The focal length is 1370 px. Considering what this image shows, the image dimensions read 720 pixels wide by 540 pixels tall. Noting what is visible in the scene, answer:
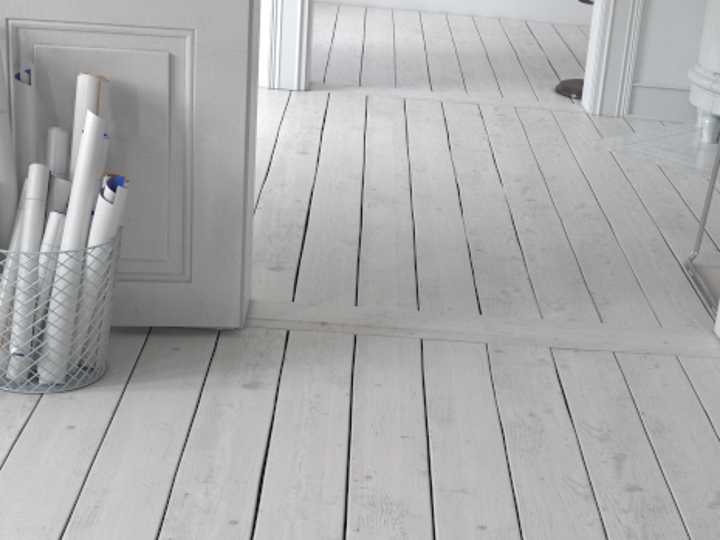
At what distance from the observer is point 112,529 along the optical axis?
261cm

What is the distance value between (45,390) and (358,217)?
169cm

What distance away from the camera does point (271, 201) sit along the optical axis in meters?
4.74

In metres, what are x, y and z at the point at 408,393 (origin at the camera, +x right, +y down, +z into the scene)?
(0.12, 0.30, 3.29)

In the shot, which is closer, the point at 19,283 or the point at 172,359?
the point at 19,283

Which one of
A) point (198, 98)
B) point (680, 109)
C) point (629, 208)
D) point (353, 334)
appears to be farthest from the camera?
point (680, 109)

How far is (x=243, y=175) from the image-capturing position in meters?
3.43

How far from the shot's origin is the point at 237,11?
3.30 m

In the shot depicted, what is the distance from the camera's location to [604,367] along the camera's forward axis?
139 inches

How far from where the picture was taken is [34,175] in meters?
3.19

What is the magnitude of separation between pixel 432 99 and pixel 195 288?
3.21 meters

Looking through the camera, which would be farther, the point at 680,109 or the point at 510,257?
the point at 680,109

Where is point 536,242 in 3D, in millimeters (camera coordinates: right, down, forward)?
(582, -92, 4509)

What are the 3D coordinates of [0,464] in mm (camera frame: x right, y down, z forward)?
(-726, 398, 2833)

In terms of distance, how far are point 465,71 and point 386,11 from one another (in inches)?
73.5

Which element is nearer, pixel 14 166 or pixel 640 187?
pixel 14 166

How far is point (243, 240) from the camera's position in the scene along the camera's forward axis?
11.6 ft

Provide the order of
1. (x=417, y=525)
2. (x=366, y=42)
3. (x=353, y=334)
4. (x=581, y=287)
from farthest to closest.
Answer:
(x=366, y=42) > (x=581, y=287) > (x=353, y=334) > (x=417, y=525)

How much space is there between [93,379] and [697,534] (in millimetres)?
1431

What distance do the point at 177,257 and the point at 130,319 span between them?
0.20 m

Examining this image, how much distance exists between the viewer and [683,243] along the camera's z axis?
182 inches

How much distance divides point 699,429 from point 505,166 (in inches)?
93.5

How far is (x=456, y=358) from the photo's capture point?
139 inches
